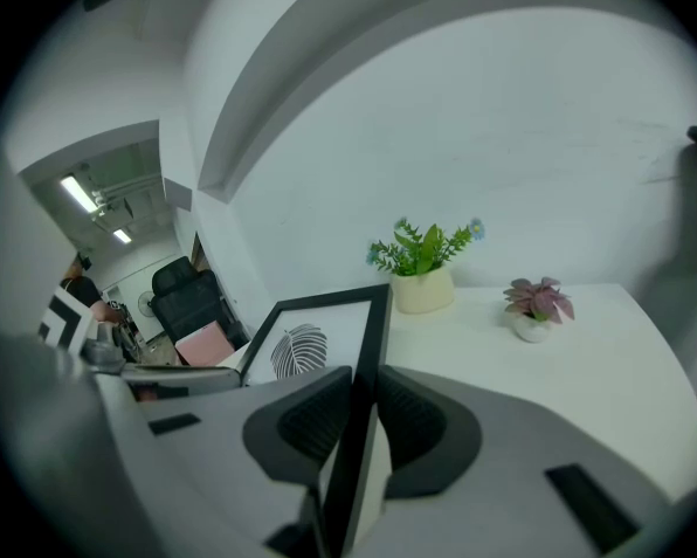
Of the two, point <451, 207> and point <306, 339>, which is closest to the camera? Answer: Pretty sure it's point <306, 339>.
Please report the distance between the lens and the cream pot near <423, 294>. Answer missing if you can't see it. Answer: Its depth is about 30.4 centimetres.
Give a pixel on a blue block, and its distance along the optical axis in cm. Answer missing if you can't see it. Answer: missing
